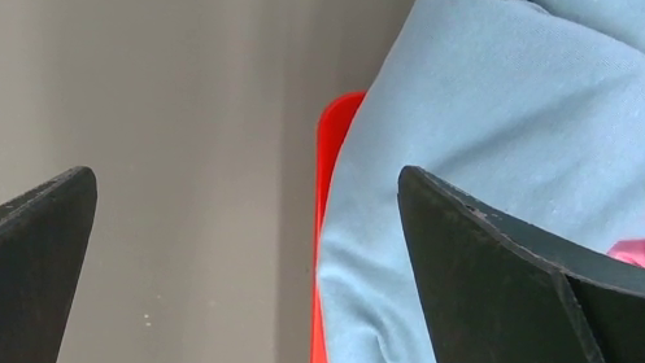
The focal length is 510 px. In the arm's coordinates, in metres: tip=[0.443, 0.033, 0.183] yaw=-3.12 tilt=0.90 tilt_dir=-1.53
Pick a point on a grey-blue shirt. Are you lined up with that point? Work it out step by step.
Grey-blue shirt: pixel (505, 167)
Spot straight below the gripper: (255, 147)
Gap right in the picture ≈ 0.094 m
Gap up in the picture ≈ -0.001 m
Picture right, in the arm's axes = (cos(yaw), sin(yaw)) = (cos(-3.12), sin(-3.12)) = (-1.000, -0.022)
Picture up, in the arm's axes = (-sin(yaw), cos(yaw)) = (0.022, -1.000)
Move = gap right · picture right + gap up · picture up = 0.094 · (-1.000, -0.022) + (-0.001) · (0.022, -1.000) = (-0.094, -0.001) m
Goal = tip + move = (0.443, 0.033) + (-0.094, -0.001) = (0.349, 0.032) m
Distance to move = √((-0.094)² + (-0.001)²) = 0.094 m
Lined up (within 0.02 m)? 0.094 ≥ 0.02, so no
